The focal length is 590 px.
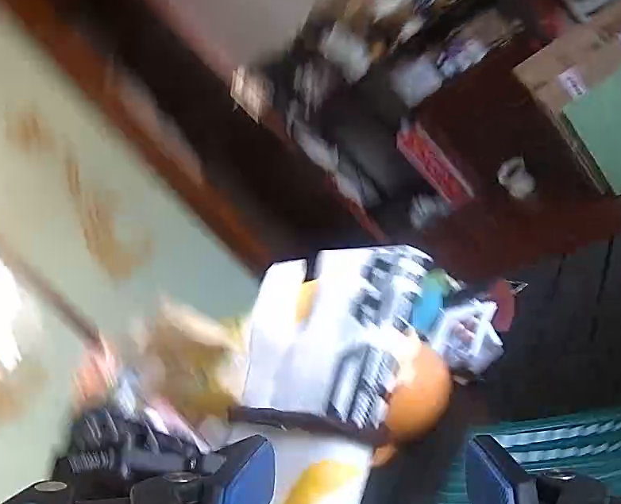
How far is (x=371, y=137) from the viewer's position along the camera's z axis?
8.608ft

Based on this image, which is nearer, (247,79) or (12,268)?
(12,268)

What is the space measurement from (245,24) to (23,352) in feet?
5.84

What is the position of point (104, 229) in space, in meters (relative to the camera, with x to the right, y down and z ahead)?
(-0.700, -0.085, 1.916)

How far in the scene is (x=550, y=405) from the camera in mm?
412

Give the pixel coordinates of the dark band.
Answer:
(310, 421)

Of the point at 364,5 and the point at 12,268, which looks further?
the point at 364,5

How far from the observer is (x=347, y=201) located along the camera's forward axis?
7.937 ft

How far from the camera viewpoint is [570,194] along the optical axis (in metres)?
1.71

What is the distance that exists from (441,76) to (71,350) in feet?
5.06

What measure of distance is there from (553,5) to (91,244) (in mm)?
1710

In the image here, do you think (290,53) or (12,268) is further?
(290,53)

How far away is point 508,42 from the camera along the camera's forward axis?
177.4cm

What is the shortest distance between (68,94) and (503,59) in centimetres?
151.5

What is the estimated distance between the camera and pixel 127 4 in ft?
8.04

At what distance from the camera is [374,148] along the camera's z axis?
8.649 ft

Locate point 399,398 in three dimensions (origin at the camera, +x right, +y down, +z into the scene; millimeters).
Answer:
(77, 128, 500)

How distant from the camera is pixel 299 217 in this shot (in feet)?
9.15
